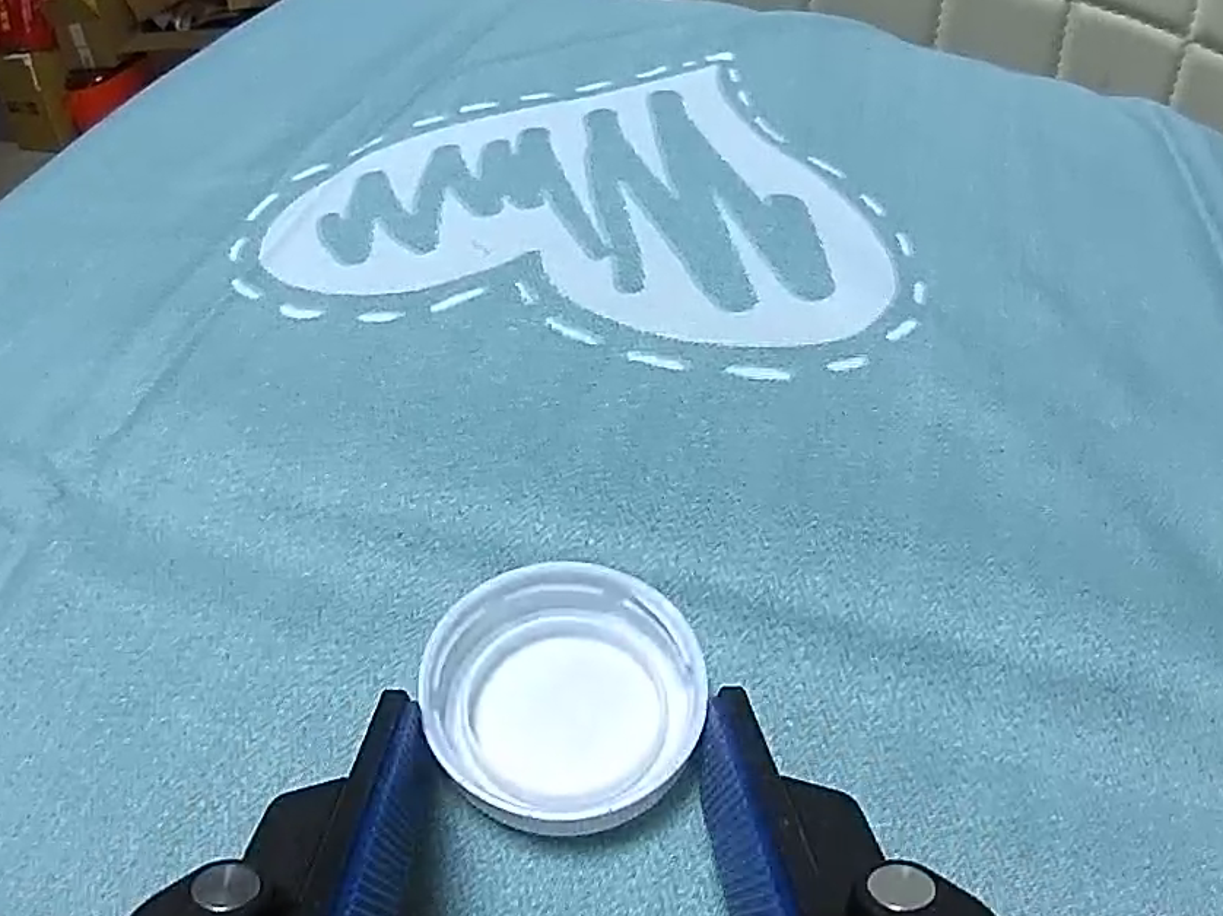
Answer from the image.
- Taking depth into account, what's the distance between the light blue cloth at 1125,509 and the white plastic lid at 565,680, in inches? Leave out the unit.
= 4.4
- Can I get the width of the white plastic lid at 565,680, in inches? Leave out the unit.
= 1.6
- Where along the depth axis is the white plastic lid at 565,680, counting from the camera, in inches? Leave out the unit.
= 5.1
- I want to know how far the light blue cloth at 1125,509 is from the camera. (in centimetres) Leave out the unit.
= 14.8
